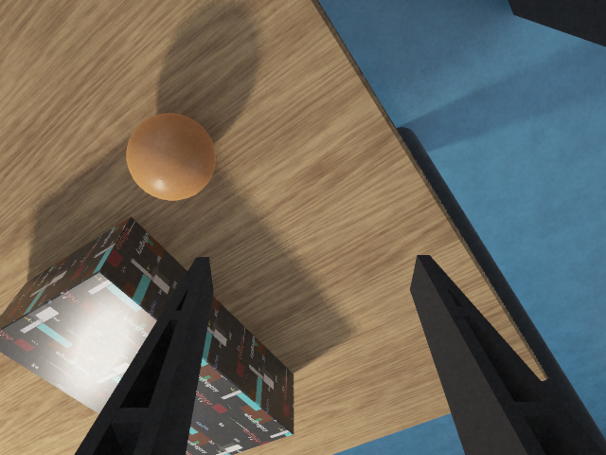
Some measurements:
Query: Could you figure out which of the ball seen at (x=170, y=156) and the box seen at (x=111, y=319) is farther away? Tell me briefly.
Result: The more distant is the box.
Query: How far is the box seen at (x=111, y=319) located from the ball seen at (x=170, y=156)? Tell me briefly.
Result: Approximately 105 millimetres.
Query: Roughly how far is the surface at (x=198, y=105) from the surface at (x=498, y=15) in the actual scene? Tell me briefly.
Result: I get 897 millimetres.
